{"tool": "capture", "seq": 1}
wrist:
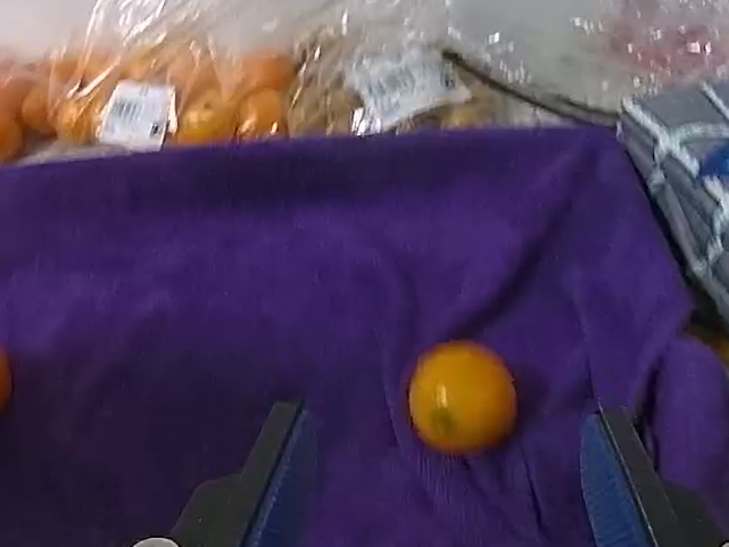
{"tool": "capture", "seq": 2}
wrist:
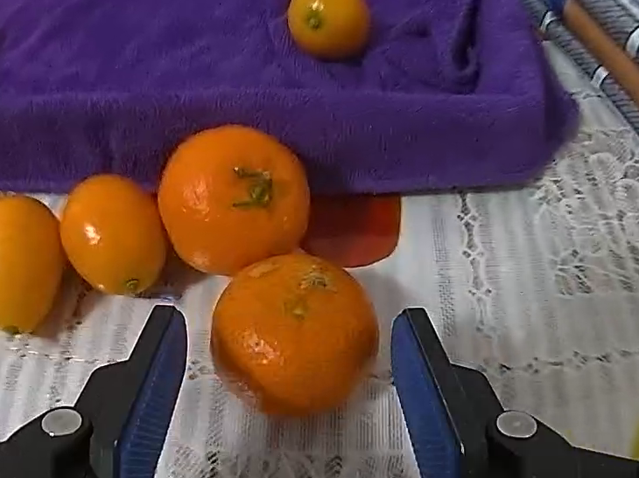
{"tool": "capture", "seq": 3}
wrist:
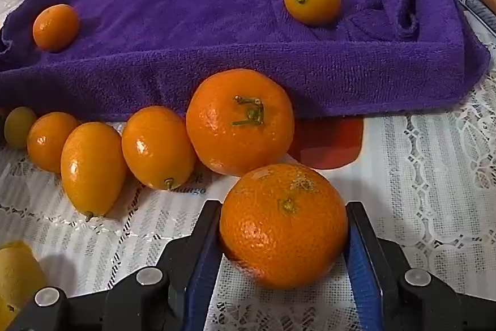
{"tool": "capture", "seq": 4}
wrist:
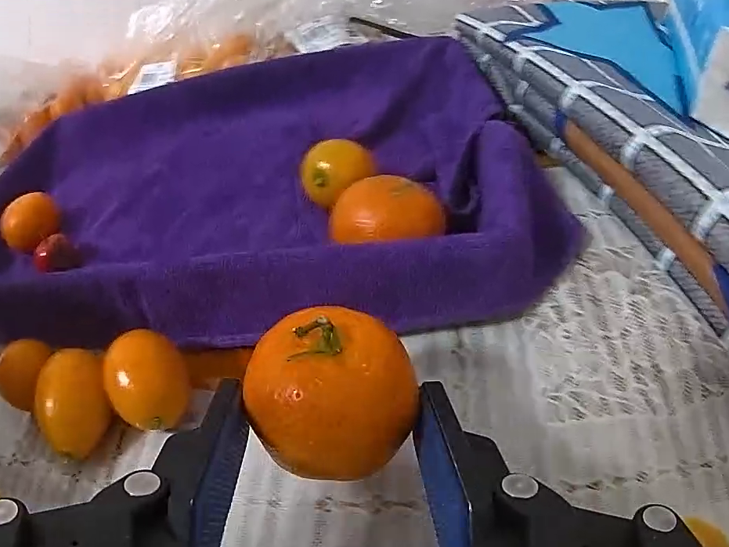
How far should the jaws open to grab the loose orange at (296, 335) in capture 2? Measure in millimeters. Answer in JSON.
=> {"value_mm": 40}
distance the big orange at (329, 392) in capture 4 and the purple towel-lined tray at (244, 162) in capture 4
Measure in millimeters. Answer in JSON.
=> {"value_mm": 204}
